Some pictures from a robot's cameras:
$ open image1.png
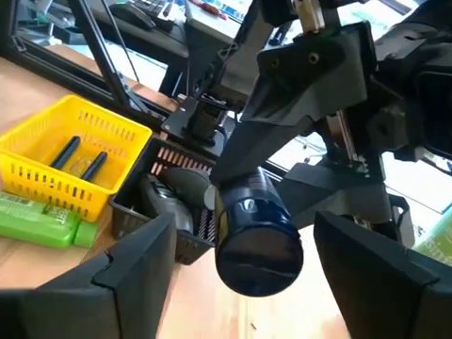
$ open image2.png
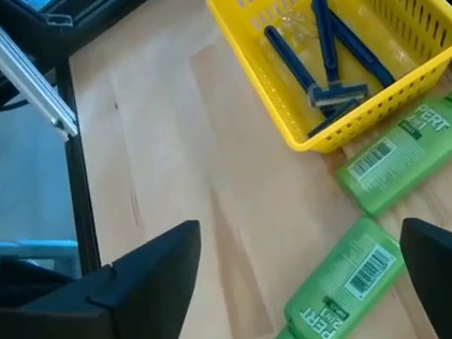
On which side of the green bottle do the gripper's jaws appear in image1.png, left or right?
right
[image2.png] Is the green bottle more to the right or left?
right
